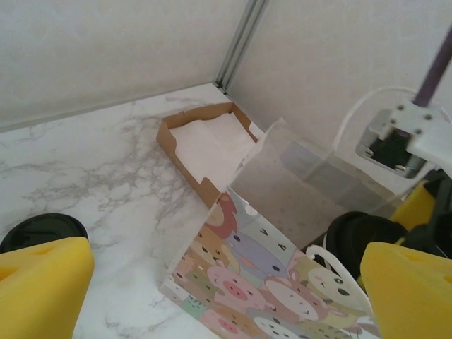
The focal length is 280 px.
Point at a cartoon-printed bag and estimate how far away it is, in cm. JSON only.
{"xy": [244, 279], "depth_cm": 24.2}
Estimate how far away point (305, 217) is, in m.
0.322
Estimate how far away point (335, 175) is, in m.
0.278
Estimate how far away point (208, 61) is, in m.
0.724
